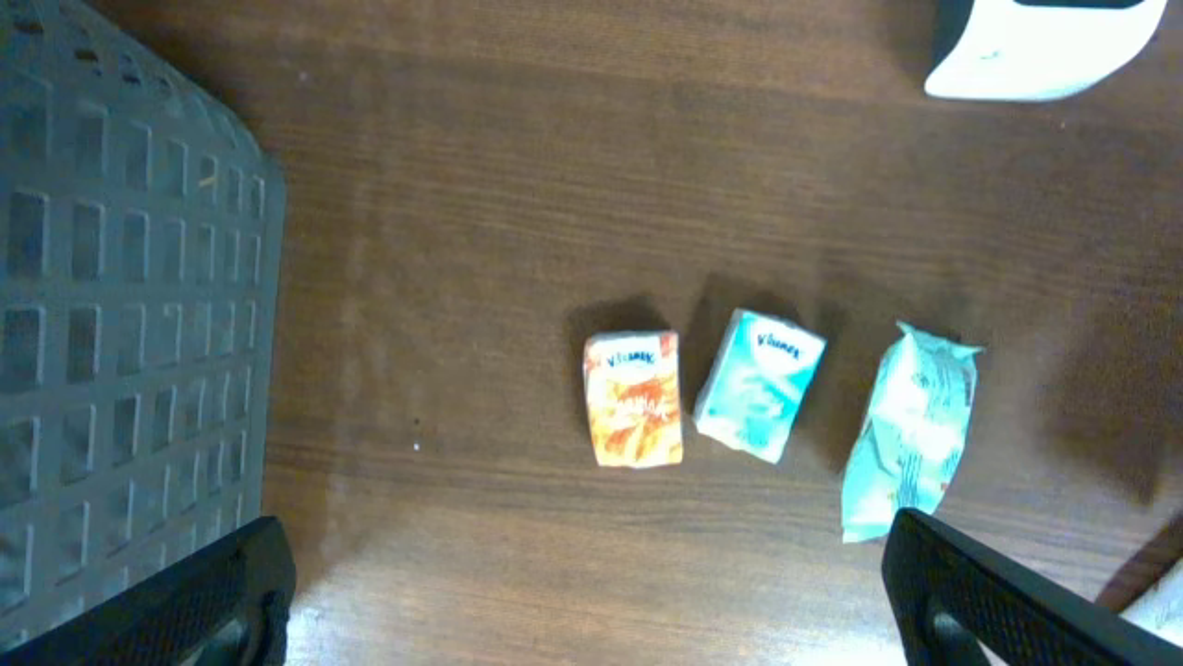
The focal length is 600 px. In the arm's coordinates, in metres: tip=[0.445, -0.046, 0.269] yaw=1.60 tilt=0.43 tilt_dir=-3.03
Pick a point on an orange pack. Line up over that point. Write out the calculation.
Orange pack: pixel (631, 359)
Where the gripper would land: (609, 383)
Error right in the picture ≈ 0.013 m
Error up in the picture ≈ 0.014 m
Picture right, in the arm's axes = (cos(yaw), sin(yaw)) = (cos(1.60), sin(1.60)) = (-0.029, 1.000)
Picture up, in the arm's axes = (-sin(yaw), cos(yaw)) = (-1.000, -0.029)
Move = error right × picture right + error up × picture up = 0.013 × (-0.029, 1.000) + 0.014 × (-1.000, -0.029) = (-0.014, 0.013) m
Target = tip + move = (0.445, -0.046) + (-0.014, 0.013) = (0.431, -0.033) m
Length of the move = √((-0.014)² + 0.013²) = 0.019 m
Lined up before moving (within 0.02 m)? 0.019 < 0.02, so yes
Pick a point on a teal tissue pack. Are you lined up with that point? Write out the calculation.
Teal tissue pack: pixel (769, 352)
Where the gripper would land: (609, 383)
Error right in the picture ≈ 0.091 m
Error up in the picture ≈ 0.019 m
Picture right, in the arm's axes = (cos(yaw), sin(yaw)) = (cos(1.60), sin(1.60)) = (-0.029, 1.000)
Picture up, in the arm's axes = (-sin(yaw), cos(yaw)) = (-1.000, -0.029)
Move = error right × picture right + error up × picture up = 0.091 × (-0.029, 1.000) + 0.019 × (-1.000, -0.029) = (-0.022, 0.090) m
Target = tip + move = (0.445, -0.046) + (-0.022, 0.090) = (0.423, 0.044) m
Length of the move = √((-0.022)² + 0.090²) = 0.093 m
Lined up (within 0.02 m)? 0.093 ≥ 0.02, so no
